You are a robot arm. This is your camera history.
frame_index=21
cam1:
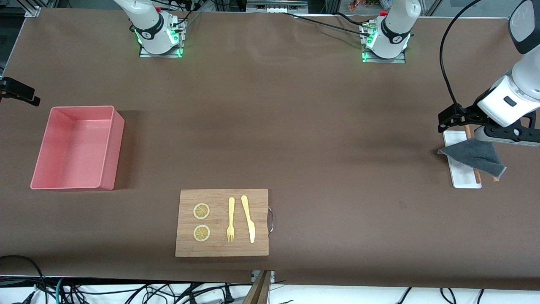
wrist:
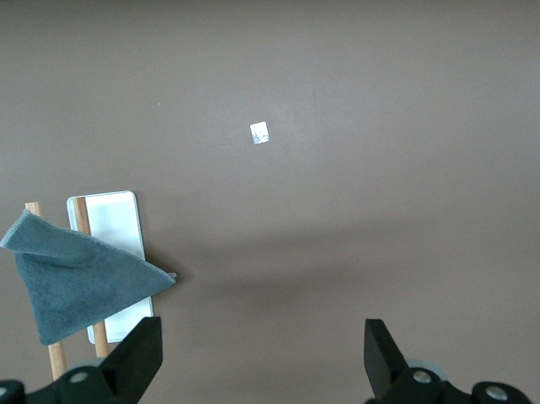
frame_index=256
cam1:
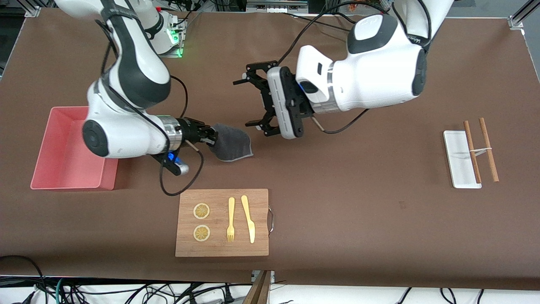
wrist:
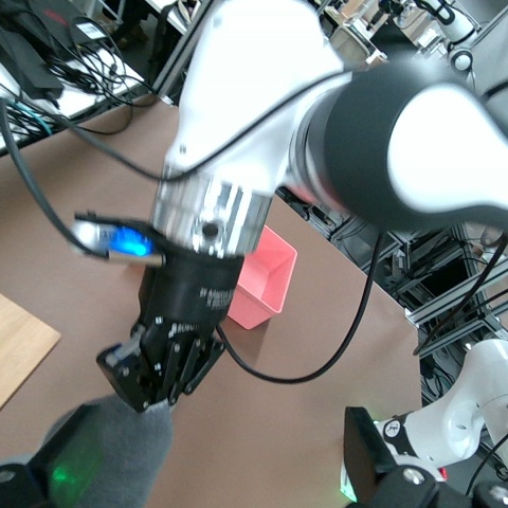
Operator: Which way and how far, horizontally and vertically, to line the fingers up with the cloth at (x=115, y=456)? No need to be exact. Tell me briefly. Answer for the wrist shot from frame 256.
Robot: The end effector points straight at the cloth at (x=115, y=456) after shifting 101mm left and 116mm down.
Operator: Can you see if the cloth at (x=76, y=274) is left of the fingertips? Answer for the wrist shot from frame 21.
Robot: yes
